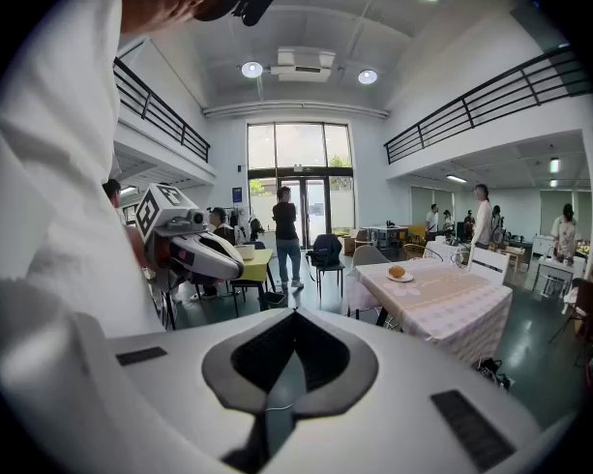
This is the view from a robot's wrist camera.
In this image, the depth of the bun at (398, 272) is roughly 0.68 metres.
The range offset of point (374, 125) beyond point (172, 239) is 4.03 metres.
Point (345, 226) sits 4.92 metres from the camera.
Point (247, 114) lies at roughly 3.87 metres from the camera.
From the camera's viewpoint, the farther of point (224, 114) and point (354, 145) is point (354, 145).
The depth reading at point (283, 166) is 4.45 metres.
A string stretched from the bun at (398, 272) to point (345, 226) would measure 4.44 metres.
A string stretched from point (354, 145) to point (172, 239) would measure 5.57 metres.
